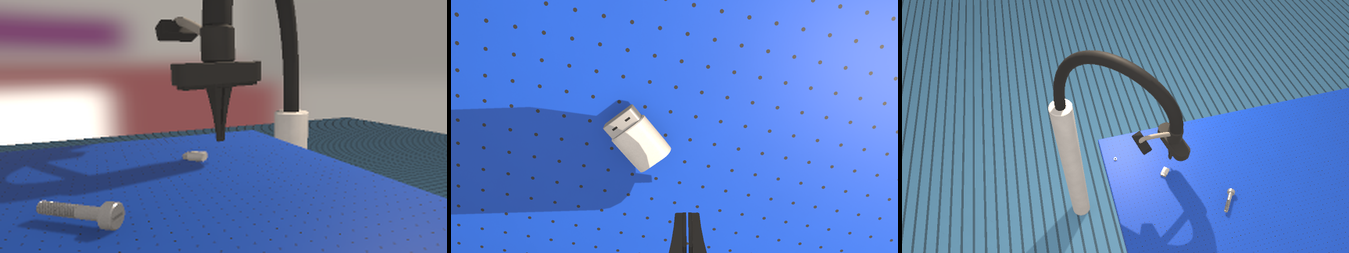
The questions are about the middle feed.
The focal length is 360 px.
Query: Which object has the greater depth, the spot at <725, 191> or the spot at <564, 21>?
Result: the spot at <725, 191>
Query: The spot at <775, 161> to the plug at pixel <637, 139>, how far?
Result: 7.8 cm
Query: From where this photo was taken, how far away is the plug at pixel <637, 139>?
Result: 18.4 cm
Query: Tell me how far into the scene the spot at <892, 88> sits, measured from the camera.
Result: 18.7 cm
